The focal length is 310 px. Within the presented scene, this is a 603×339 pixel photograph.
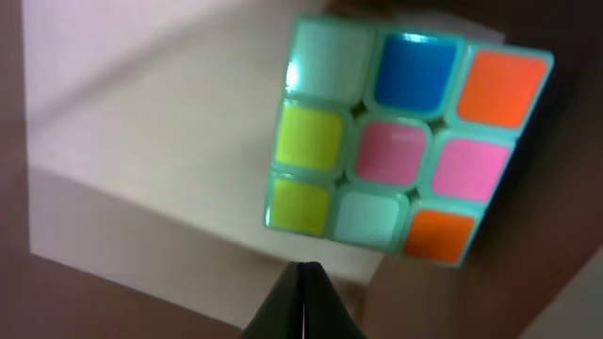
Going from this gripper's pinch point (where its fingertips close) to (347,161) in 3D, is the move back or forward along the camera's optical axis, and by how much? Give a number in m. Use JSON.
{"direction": "back", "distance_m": 0.018}

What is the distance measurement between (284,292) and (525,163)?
71 millimetres

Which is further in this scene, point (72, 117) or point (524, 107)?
point (72, 117)

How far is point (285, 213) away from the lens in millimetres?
85

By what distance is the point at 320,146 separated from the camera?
0.08 metres

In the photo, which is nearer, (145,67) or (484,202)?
(484,202)

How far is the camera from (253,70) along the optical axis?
128 millimetres

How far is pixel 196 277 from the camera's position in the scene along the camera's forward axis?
6.71 inches

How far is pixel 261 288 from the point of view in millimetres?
168

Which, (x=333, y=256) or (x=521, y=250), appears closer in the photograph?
(x=521, y=250)

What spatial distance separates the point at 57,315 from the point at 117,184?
8.1 centimetres

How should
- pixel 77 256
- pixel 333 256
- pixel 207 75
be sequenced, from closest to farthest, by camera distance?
pixel 207 75 < pixel 333 256 < pixel 77 256

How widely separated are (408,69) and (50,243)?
21.0 centimetres

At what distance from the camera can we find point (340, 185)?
0.08 m

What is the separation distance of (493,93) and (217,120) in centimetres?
10.6

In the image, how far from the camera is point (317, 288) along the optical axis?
73mm

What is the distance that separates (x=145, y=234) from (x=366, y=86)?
0.15 m

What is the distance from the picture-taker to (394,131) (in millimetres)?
73

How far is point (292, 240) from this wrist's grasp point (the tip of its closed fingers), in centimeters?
6.0

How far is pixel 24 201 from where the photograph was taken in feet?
0.54

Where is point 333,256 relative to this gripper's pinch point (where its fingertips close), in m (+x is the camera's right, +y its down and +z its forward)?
(0.018, 0.010, 0.060)

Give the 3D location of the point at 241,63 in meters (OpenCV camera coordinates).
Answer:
(-0.024, -0.044, 0.127)

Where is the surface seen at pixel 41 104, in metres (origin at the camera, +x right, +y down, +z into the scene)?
(-0.122, -0.030, 0.144)

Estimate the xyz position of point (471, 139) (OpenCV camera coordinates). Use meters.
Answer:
(0.041, -0.007, 0.072)

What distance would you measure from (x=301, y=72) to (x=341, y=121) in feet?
0.05

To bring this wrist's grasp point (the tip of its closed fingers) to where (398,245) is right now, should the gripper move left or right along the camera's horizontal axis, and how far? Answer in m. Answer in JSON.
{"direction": "right", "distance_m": 0.028}

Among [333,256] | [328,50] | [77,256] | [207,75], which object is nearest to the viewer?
[328,50]
